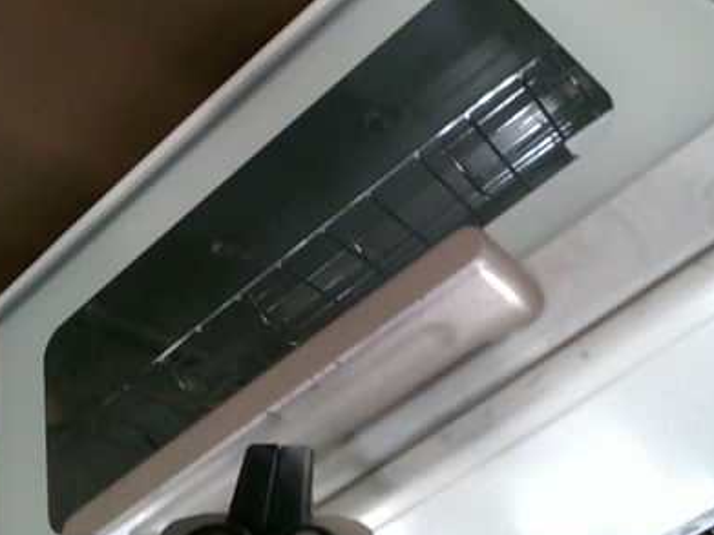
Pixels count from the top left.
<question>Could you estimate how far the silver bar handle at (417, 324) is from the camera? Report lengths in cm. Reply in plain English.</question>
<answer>The depth is 15.1 cm.</answer>
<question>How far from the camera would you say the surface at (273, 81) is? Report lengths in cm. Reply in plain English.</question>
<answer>The surface at (273, 81) sits about 27.1 cm away.</answer>
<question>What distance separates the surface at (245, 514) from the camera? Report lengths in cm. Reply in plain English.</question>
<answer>It's roughly 12.0 cm from the lens.</answer>
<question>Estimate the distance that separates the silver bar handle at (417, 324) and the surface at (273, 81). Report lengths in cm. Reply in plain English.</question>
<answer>It comes to 15.4 cm.</answer>
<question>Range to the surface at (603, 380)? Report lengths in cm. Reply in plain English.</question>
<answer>The camera is 15.9 cm from the surface at (603, 380).</answer>
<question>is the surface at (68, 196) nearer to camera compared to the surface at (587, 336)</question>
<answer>no</answer>
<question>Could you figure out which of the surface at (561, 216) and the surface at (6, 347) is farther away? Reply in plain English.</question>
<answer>The farther one is the surface at (6, 347).</answer>
